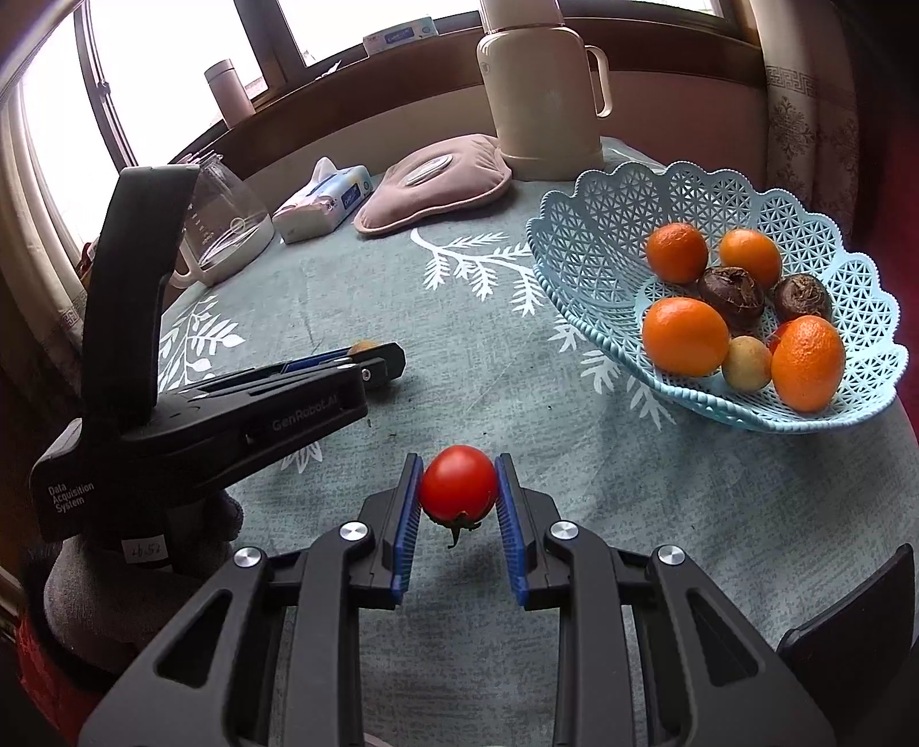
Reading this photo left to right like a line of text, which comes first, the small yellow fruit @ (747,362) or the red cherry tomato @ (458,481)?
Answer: the red cherry tomato
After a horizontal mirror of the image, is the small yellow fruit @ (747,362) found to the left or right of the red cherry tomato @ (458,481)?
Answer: left
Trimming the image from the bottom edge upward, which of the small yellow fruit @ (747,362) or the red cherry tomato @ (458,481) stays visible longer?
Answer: the small yellow fruit
